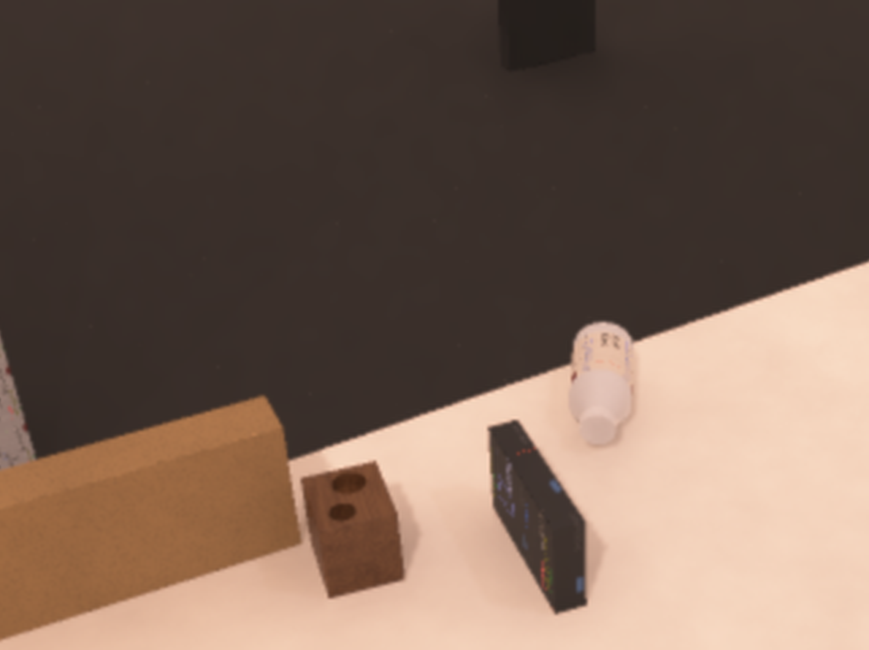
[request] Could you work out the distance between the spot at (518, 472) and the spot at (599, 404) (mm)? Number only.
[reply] 161
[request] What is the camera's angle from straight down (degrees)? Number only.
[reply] 59
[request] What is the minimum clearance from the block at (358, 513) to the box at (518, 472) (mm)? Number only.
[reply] 88
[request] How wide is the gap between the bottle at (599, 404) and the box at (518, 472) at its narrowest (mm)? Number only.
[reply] 76
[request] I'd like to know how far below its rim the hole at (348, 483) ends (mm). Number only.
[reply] 12
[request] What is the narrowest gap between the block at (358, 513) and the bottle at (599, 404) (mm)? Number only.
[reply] 181
